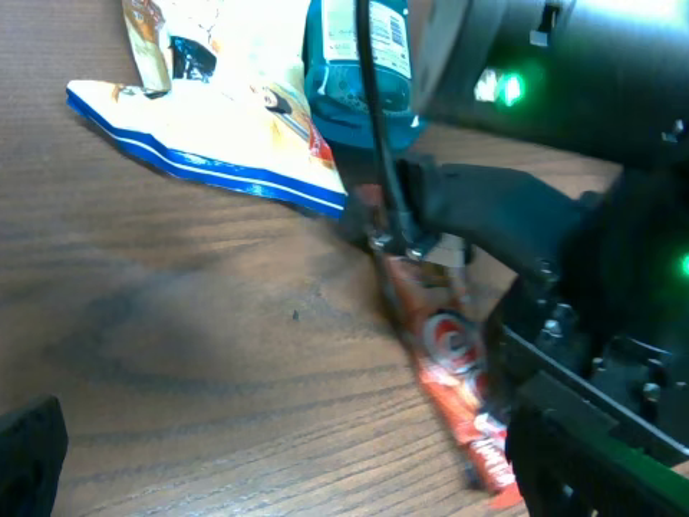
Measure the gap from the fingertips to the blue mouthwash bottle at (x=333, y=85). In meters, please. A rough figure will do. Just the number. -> 0.22
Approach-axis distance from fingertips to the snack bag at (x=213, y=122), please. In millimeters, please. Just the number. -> 151
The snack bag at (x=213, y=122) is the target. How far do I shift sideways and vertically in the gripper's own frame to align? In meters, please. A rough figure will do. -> 0.03 left and 0.03 up
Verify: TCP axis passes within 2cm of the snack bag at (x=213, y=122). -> no
